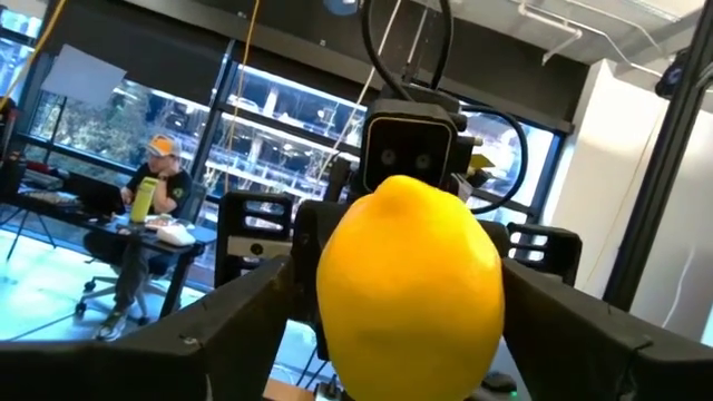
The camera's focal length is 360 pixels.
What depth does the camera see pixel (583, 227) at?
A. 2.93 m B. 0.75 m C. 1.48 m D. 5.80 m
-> A
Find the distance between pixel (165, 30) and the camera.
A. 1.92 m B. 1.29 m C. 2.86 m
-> C
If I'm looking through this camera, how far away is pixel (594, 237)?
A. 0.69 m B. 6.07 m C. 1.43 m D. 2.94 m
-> D
